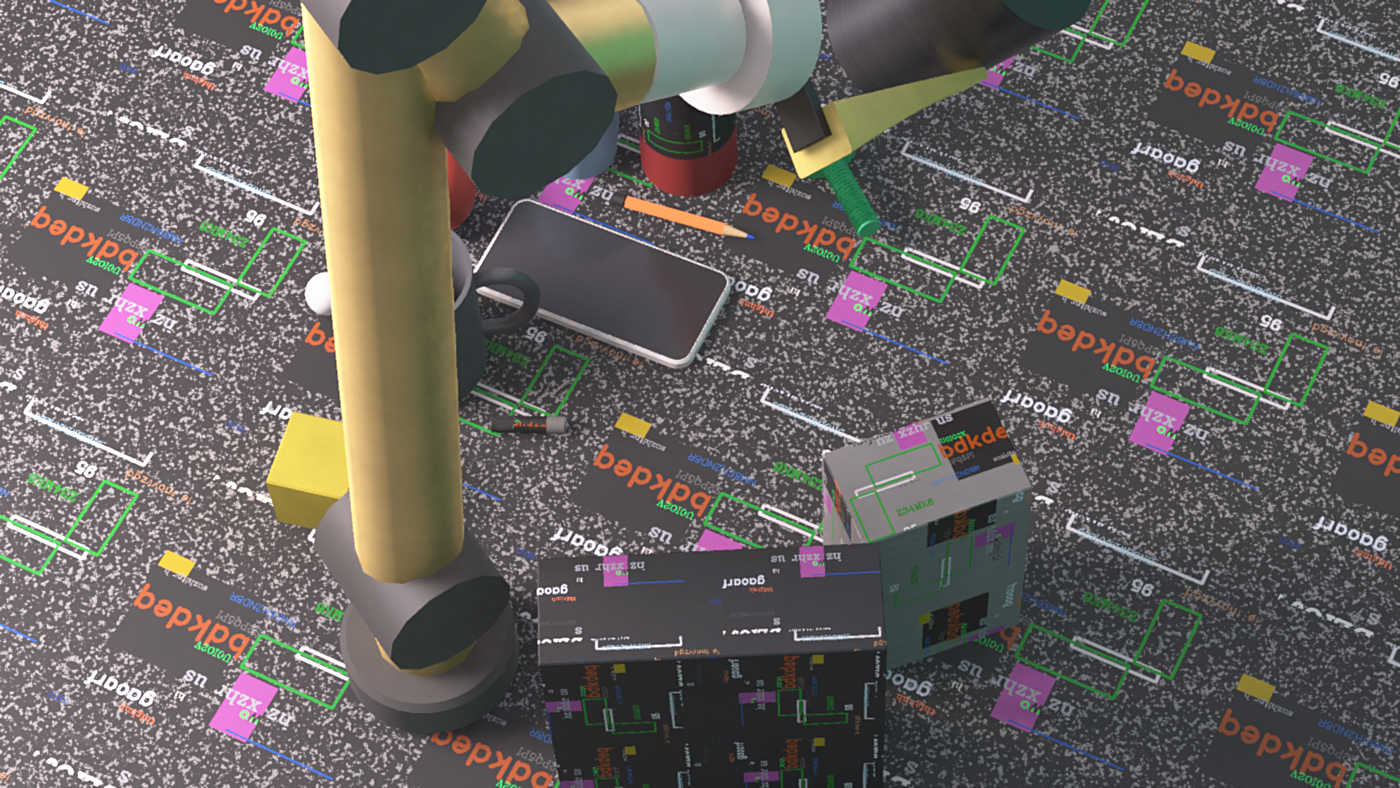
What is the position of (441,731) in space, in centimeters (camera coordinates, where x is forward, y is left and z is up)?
(185.1, 14.5, -18.9)

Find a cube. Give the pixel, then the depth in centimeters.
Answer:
[308, 470], 188.9 centimeters

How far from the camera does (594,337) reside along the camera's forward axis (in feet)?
6.502

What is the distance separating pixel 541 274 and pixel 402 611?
0.327 m

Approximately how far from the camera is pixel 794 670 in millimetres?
1671

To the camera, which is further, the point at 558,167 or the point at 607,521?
the point at 607,521

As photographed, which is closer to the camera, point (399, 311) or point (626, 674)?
point (399, 311)

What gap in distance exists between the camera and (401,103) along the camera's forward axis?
140.5 centimetres

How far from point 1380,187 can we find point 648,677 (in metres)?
0.623

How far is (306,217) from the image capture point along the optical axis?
6.680 feet

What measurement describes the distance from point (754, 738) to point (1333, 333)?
46.9 centimetres

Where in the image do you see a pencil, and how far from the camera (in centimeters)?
(676, 215), 201.8 centimeters

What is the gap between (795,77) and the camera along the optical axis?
5.038 feet

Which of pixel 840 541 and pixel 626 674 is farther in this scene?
pixel 840 541

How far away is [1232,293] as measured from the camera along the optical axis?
6.508ft

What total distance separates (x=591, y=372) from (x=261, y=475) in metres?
0.205

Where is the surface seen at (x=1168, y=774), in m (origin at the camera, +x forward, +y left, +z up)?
(1.827, -0.259, -0.211)

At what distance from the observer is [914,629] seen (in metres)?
1.832

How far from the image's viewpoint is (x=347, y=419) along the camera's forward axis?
5.366 ft
